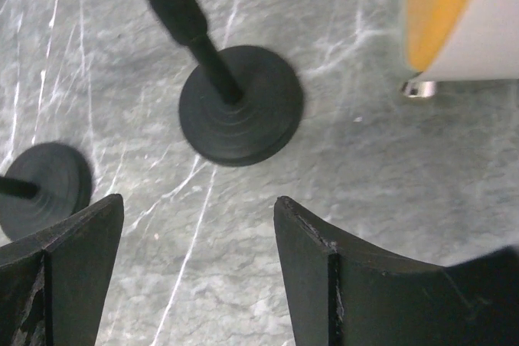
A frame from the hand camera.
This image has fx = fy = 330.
Hey, is the hand aimed at the stand seen at (240, 100) to within about 3 centimetres? Return a boolean.
Answer:
false
Find the distance between the stand seen at (240, 100) and the camera. (Unit: centimetres) Roughly is fine.
Answer:
27 centimetres
